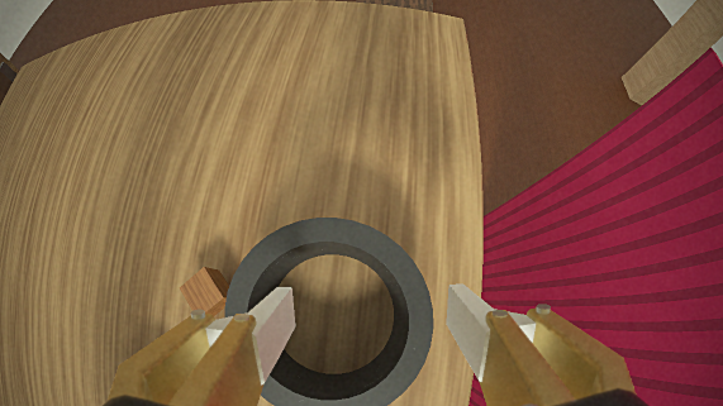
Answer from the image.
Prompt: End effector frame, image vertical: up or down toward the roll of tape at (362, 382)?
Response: down

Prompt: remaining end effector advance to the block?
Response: roughly 3.6 cm

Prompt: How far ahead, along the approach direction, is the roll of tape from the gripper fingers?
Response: roughly 1.8 cm

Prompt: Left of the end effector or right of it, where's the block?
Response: left

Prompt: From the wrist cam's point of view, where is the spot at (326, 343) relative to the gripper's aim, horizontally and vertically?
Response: left 2.7 cm, down 4.6 cm

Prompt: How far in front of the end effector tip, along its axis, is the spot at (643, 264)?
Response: roughly 18.2 cm

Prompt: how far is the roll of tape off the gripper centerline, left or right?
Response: left 0.3 cm

